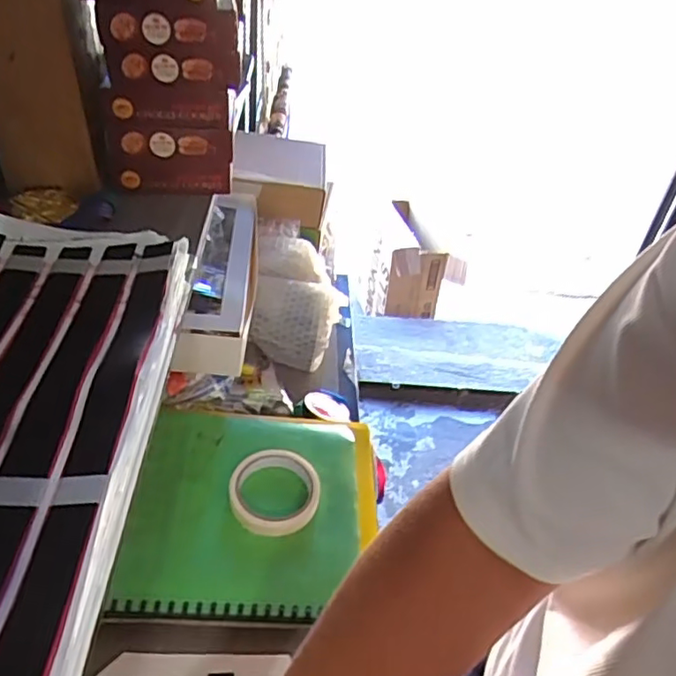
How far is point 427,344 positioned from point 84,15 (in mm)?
1902

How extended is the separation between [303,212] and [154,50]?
456 mm

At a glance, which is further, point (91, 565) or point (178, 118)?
point (178, 118)

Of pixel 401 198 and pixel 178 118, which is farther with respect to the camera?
pixel 401 198

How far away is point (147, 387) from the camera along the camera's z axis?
41.4 cm

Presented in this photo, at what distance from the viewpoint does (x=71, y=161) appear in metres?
0.63

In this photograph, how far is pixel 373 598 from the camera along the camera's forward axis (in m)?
0.35

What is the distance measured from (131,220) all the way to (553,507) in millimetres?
497

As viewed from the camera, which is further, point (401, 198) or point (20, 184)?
point (401, 198)

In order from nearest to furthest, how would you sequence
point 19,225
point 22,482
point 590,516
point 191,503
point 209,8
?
point 590,516, point 22,482, point 19,225, point 209,8, point 191,503

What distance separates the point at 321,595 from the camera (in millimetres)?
595

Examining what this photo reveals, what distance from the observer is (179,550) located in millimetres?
612

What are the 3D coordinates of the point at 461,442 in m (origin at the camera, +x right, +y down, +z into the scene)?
(0.374, 0.315, 1.858)

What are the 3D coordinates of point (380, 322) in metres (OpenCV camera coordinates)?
(0.176, -0.063, 2.528)

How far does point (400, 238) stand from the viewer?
2937mm

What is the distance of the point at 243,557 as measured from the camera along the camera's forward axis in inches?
24.48

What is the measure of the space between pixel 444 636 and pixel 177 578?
325 mm

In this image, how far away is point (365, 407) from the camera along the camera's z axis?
6.291 ft

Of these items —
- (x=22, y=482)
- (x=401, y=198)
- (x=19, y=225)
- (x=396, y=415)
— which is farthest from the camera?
(x=401, y=198)

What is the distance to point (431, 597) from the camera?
343mm

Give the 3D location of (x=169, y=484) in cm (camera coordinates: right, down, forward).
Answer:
(-18.2, 15.9, 66.8)

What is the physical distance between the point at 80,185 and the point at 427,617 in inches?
21.22

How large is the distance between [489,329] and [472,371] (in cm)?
49.6
